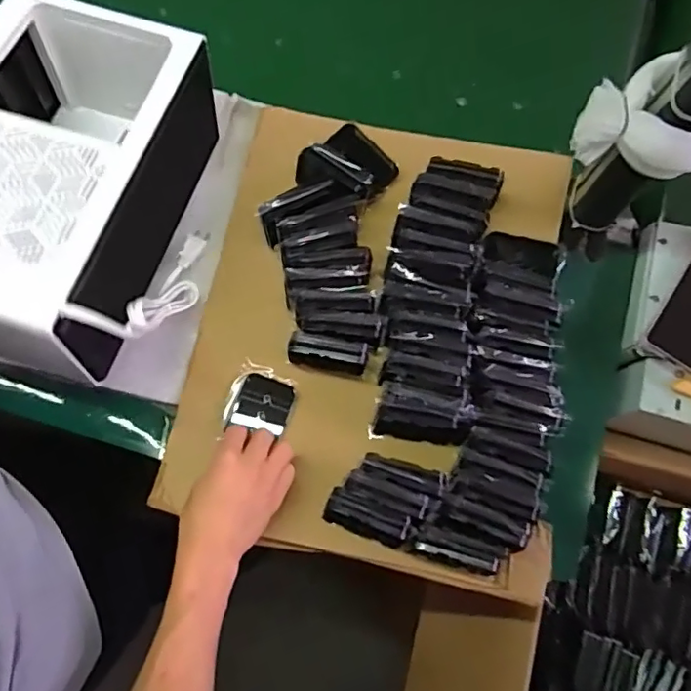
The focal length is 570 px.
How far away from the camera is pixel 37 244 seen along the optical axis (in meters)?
0.472

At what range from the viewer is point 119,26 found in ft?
1.917

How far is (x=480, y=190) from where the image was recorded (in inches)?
24.52

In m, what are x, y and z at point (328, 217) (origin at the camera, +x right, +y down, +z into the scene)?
(-0.019, -0.137, 0.613)

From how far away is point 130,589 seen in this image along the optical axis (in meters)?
0.606

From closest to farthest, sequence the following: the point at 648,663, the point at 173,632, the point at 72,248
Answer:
the point at 173,632 → the point at 72,248 → the point at 648,663

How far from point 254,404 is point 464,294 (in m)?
0.254

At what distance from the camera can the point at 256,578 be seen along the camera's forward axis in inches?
62.54

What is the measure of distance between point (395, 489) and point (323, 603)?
1130mm

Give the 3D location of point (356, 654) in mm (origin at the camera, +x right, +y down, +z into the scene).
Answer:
(27, 766, 1407)

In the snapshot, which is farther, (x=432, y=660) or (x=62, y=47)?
(x=432, y=660)

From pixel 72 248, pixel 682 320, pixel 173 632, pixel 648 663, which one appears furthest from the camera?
pixel 648 663

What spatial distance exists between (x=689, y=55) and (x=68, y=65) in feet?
2.020

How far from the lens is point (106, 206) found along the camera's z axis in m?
0.497

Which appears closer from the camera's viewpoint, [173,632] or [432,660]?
[173,632]

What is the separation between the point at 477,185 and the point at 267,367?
30.0cm

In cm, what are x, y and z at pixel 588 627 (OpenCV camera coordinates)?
(31.3, 36.4, 74.2)

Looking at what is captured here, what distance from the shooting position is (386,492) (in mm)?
543

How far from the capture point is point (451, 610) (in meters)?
0.755

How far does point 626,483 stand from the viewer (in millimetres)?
785

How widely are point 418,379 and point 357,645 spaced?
3.621ft

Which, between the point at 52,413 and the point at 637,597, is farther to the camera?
the point at 637,597
